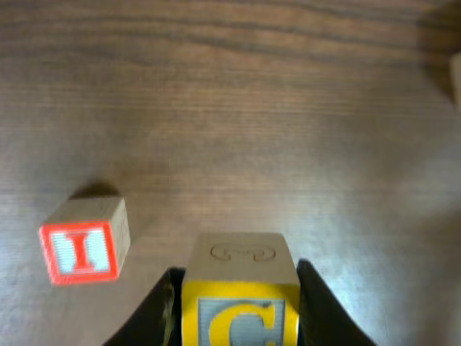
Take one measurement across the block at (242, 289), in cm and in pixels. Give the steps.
Actual size ≈ 2.9 cm
Opposite edges: (182, 289), (299, 289)
Size in pixels = 299 − 182 = 117 px
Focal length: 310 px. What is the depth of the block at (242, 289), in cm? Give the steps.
Distance from the camera = focal length × actual size / size in pixels = 310 × 2.9 / 117 = 7.7 cm
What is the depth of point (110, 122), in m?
0.15
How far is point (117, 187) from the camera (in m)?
0.16
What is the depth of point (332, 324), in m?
0.06
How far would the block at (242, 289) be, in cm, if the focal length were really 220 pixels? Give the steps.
Distance from the camera = focal length × actual size / size in pixels = 220 × 2.9 / 117 = 5.5 cm
